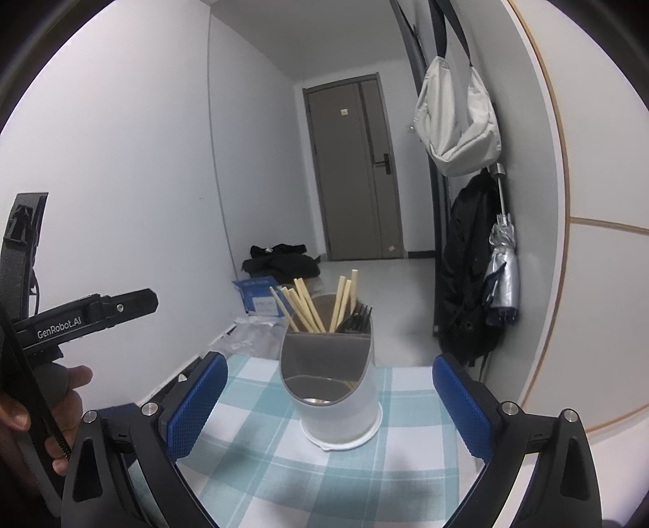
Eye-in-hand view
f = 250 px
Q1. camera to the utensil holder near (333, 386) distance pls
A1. Maybe 25.5 cm.

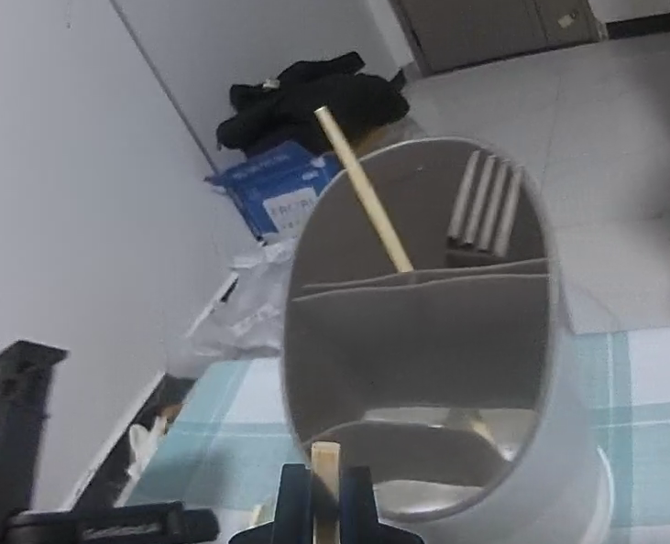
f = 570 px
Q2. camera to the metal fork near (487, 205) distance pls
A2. Maybe 18.9 cm.

